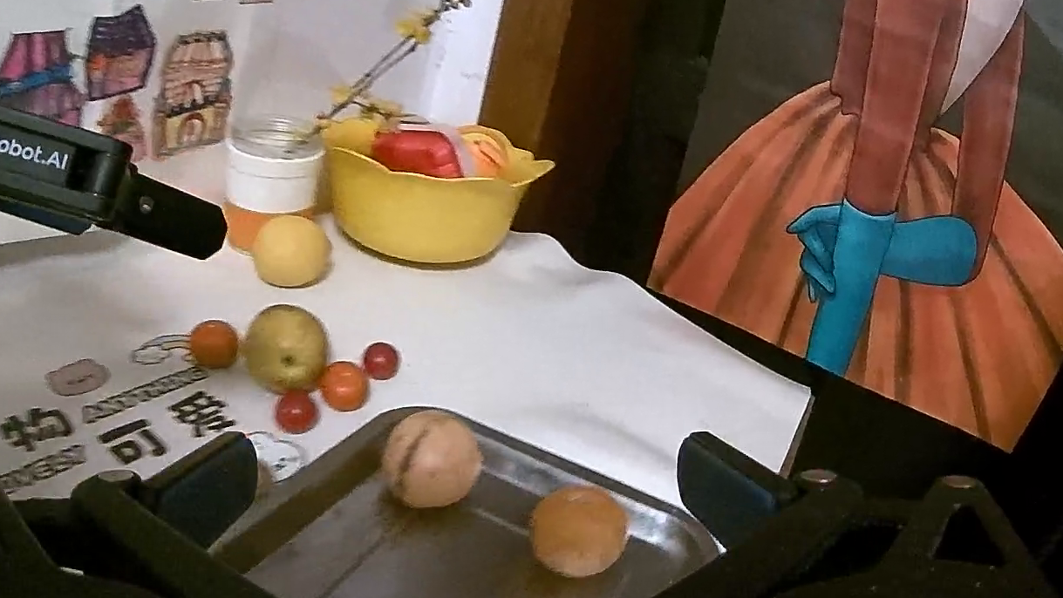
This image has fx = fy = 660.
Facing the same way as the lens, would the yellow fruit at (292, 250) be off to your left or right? left
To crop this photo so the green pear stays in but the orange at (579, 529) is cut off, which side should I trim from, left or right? right
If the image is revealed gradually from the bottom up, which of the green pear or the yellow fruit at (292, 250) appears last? the yellow fruit
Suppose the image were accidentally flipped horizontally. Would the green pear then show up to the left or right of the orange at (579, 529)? right
